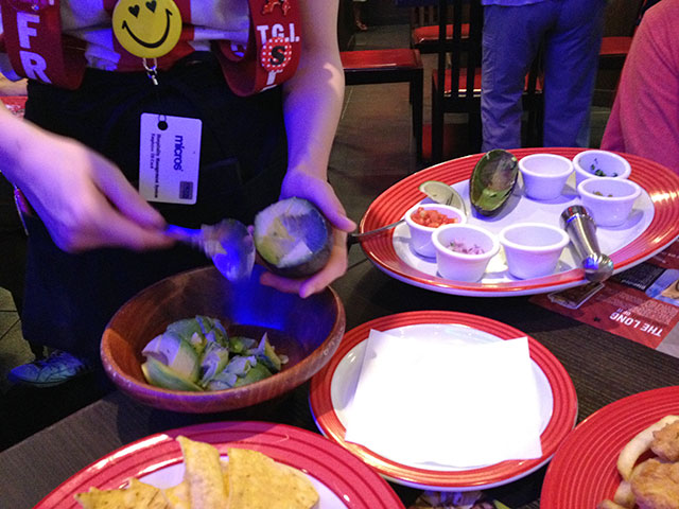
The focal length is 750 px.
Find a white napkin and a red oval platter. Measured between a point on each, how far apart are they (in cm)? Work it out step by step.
White napkin: pixel (447, 401), depth: about 68.8 cm
Red oval platter: pixel (450, 476), depth: about 61.4 cm
Offset across the image: about 4.8 cm
Depth offset = 68.8 - 61.4 = 7.4 cm
Distance = sqrt(offset across the image^2 + depth offset^2) = sqrt(4.8^2 + 7.4^2) = 8.8 cm
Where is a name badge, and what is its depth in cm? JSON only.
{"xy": [169, 158], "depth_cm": 82.0}
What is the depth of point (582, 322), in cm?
79.2
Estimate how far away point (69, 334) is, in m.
0.912
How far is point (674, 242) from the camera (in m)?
0.902
